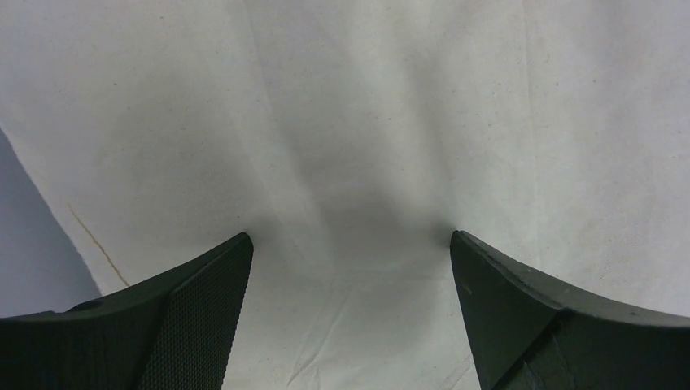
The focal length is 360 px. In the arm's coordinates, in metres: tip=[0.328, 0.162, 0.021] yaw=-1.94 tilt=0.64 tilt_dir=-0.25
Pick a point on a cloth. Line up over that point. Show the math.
Cloth: at (346, 127)
Spot straight below the gripper: (348, 233)
Gap right in the picture ≈ -0.001 m
Gap up in the picture ≈ 0.046 m
Picture right, in the arm's axes = (cos(yaw), sin(yaw)) = (cos(-1.94), sin(-1.94)) = (-0.361, -0.933)
Picture up, in the arm's axes = (-sin(yaw), cos(yaw)) = (0.933, -0.361)
Move = gap right · picture right + gap up · picture up = -0.001 · (-0.361, -0.933) + 0.046 · (0.933, -0.361) = (0.043, -0.016) m
Goal = tip + move = (0.328, 0.162) + (0.043, -0.016) = (0.371, 0.146) m
Distance to move = √(0.043² + (-0.016)²) = 0.046 m
Lined up before the move (within 0.02 m)? 0.046 ≥ 0.02, so no
